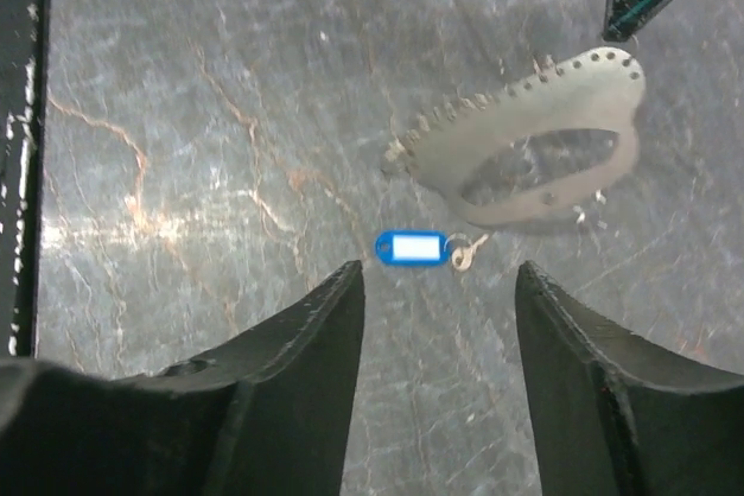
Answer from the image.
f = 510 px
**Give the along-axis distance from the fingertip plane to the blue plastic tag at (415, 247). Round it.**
0.11 meters

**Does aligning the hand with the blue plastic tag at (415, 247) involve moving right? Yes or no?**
no

